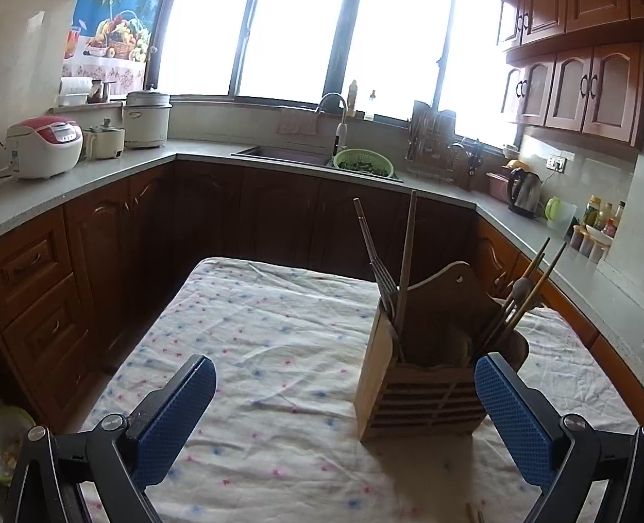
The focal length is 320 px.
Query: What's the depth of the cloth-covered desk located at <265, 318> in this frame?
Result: Approximately 0.46 m.
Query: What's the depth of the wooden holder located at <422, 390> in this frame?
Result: Approximately 0.26 m.
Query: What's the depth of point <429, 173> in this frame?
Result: Approximately 1.66 m.
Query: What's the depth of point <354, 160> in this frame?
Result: Approximately 1.66 m.
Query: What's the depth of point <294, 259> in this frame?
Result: Approximately 1.53 m.
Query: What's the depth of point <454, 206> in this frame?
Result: Approximately 1.33 m.
